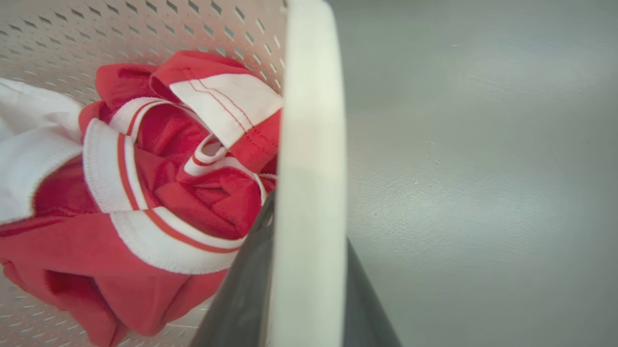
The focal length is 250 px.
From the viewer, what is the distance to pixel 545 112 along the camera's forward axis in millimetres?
185

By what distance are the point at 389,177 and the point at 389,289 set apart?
0.291ft

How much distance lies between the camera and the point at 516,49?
192 millimetres

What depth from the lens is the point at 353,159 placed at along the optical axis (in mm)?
205

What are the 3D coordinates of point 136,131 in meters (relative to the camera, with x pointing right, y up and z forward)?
(-0.112, 0.027, 0.159)

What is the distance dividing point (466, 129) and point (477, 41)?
0.232 ft

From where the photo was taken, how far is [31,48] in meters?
0.156

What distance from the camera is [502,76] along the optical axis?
19.2 cm

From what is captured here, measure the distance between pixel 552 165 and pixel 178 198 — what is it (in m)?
0.259

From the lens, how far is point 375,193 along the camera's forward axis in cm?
20.0

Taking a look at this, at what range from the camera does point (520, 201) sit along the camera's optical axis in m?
0.182

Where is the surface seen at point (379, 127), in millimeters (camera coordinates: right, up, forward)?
(56, 37, 204)

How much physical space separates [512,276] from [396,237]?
0.089m

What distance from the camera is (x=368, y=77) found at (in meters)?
0.208

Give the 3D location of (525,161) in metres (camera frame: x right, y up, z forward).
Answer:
(0.163, 0.009, 0.184)

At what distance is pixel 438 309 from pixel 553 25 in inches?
9.35

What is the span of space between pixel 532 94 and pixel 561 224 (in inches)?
3.92

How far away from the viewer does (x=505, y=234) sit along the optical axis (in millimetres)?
182
